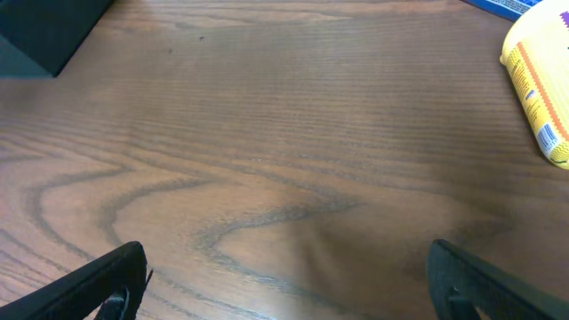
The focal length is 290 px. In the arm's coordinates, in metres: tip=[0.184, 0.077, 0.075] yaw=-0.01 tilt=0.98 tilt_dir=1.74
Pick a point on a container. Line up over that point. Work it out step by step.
Container: at (534, 58)
Spot straight below the gripper: (320, 291)
Gap right in the image ~ 0.135 m
Gap up in the image ~ 0.114 m
Image right, in the arm's axes = (cos(yaw), sin(yaw)) = (cos(-0.01), sin(-0.01)) = (1.000, -0.010)
Image up, in the arm's axes = (-sin(yaw), cos(yaw)) = (0.010, 1.000)
Move = gap right * image right + gap up * image up = 0.135 * (1.000, -0.010) + 0.114 * (0.010, 1.000) = (0.136, 0.113) m
New position = tip + move = (0.184, 0.077) + (0.136, 0.113) = (0.320, 0.190) m
Distance to move = sqrt(0.136**2 + 0.113**2) = 0.177 m
Already lined up (within 0.02 m)? 0.177 >= 0.02, so no
